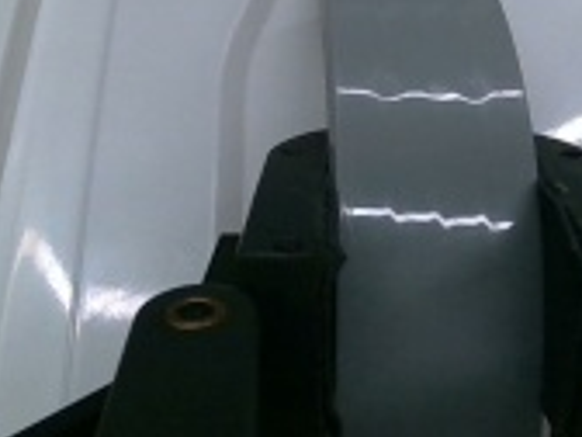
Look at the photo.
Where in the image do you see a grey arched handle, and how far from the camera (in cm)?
417,91, 9.4 cm
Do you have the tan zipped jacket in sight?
no
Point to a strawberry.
not in this picture
